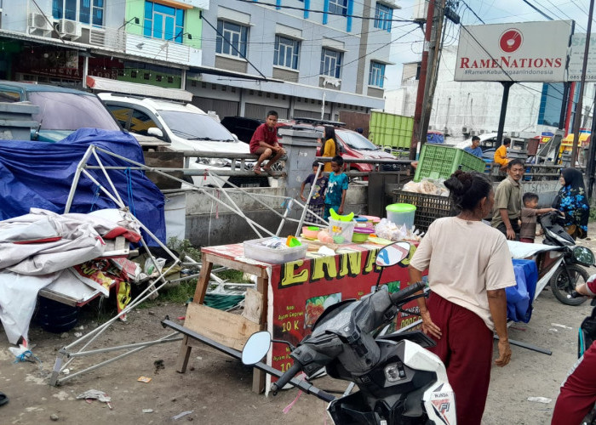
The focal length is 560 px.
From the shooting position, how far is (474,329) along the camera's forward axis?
3.37m

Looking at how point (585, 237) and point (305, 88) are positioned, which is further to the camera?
point (305, 88)

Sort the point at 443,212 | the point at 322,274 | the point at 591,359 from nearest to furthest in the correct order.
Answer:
1. the point at 591,359
2. the point at 322,274
3. the point at 443,212

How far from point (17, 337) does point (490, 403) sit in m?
3.95

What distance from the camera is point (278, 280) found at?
4.27m

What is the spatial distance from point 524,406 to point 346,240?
6.76 ft

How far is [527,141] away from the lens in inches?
1054

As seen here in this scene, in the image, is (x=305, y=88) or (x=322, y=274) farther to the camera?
(x=305, y=88)

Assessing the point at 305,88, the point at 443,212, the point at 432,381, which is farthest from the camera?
the point at 305,88

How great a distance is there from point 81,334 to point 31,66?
1976 centimetres

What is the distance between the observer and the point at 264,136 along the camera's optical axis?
8789 mm

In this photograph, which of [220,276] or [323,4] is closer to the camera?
[220,276]

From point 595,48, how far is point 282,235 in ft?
59.5

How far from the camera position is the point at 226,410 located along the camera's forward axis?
4.09 meters

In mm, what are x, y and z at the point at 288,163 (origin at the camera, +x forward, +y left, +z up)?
(8977, 156, 782)

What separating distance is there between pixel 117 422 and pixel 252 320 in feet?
3.93

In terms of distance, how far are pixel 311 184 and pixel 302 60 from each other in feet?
84.4

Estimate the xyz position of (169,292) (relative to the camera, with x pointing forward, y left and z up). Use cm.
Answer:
(630, 145, -90)

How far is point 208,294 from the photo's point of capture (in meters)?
5.64

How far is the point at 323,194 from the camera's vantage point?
28.7 ft

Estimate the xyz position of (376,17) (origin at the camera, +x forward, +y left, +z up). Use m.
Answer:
(37.91, -5.31, 13.17)

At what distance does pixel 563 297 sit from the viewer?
25.4ft

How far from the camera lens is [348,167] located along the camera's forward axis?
11.2 meters
